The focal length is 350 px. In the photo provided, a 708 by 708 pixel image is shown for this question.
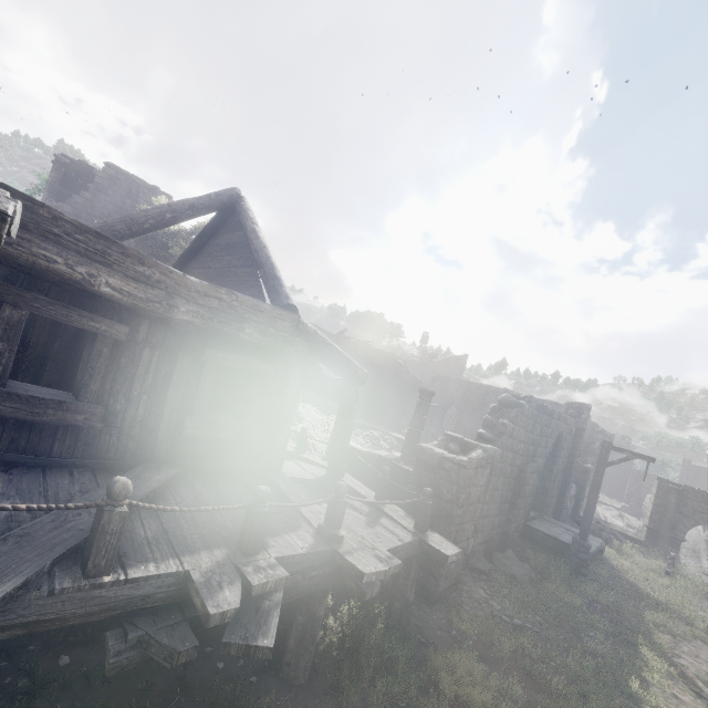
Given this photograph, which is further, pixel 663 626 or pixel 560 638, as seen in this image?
pixel 663 626

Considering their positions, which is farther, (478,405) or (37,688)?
(478,405)

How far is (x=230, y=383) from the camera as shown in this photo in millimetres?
7758

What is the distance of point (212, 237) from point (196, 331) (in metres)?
6.31

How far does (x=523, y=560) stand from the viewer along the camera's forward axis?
12211 mm

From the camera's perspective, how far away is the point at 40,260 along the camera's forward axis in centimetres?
416

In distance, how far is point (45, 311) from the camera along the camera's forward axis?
14.1 ft

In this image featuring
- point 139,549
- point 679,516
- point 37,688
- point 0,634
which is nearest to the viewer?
point 0,634

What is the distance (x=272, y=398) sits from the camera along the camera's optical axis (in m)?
6.66

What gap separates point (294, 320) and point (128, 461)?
349 centimetres

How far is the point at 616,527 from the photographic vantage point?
28.8m

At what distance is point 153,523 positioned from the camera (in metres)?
4.02

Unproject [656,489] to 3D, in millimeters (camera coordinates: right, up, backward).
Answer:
(22876, -10246, -26766)

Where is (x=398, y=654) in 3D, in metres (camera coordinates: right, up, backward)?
(0.71, -4.76, -5.61)

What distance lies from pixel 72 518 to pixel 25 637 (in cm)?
231

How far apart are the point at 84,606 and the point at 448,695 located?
537 centimetres

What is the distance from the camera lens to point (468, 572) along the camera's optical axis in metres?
9.86

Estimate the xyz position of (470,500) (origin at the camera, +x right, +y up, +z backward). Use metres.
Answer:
(2.76, -3.47, -8.38)

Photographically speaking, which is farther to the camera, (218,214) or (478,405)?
(478,405)

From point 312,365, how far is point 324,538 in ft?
15.5

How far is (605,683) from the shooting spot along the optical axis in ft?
22.2

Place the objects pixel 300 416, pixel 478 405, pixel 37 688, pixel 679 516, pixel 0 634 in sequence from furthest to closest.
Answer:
pixel 478 405, pixel 679 516, pixel 300 416, pixel 37 688, pixel 0 634

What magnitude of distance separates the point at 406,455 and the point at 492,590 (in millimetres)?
4516
